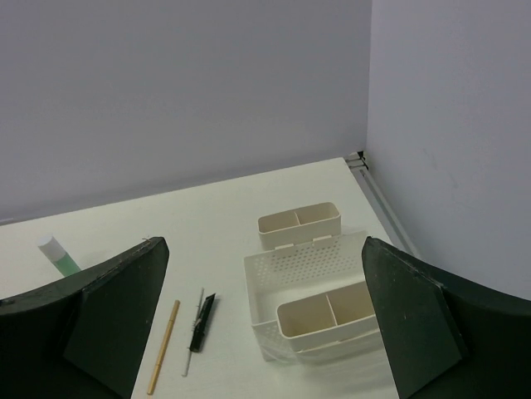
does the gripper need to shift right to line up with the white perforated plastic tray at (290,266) Yes.
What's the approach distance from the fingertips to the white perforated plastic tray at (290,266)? 18.3 cm.
